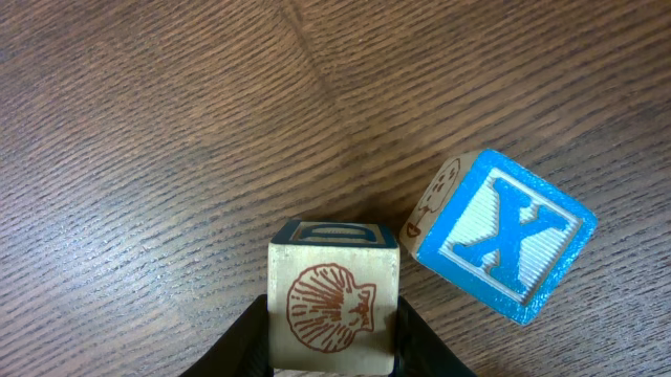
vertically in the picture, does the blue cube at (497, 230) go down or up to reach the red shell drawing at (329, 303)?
Down

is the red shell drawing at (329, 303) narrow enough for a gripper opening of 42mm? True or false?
True

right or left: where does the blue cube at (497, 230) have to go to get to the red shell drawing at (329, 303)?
Left

